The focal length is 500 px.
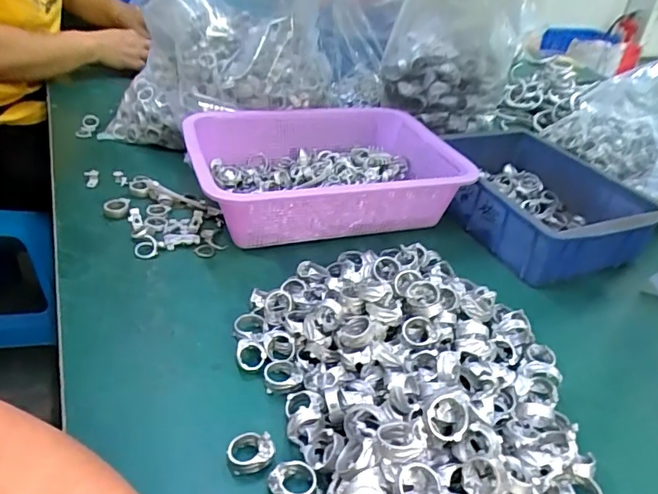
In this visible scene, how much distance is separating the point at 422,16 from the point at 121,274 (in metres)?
0.568

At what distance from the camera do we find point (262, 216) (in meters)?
0.546

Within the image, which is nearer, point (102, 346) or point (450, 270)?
point (102, 346)

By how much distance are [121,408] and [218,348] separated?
3.23 inches

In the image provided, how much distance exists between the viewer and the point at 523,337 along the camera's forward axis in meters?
0.431

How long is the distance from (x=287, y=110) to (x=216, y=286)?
0.284 metres

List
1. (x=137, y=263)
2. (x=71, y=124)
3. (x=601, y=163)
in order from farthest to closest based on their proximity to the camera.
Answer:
(x=71, y=124) > (x=601, y=163) > (x=137, y=263)

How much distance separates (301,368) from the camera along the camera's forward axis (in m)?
0.385

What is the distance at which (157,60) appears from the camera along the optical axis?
713 mm

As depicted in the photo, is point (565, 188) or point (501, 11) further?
point (501, 11)

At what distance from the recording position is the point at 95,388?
37.7 cm

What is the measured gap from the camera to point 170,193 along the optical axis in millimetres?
580

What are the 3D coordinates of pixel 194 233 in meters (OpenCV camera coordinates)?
(-0.143, -0.014, 0.533)

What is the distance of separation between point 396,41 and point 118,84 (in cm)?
47.6

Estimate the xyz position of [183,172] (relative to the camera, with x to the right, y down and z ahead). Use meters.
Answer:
(-0.189, -0.097, 0.649)

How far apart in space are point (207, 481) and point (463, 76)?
61.5 centimetres

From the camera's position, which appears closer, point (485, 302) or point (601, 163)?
point (485, 302)

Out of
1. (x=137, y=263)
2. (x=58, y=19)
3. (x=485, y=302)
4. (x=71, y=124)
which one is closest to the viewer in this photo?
(x=485, y=302)

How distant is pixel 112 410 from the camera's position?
1.189ft

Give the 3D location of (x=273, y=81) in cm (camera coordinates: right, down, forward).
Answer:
(-7.2, -21.4, 65.0)

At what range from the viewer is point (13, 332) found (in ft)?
3.761

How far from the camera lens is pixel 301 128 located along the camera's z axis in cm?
66.9

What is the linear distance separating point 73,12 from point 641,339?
1.061m
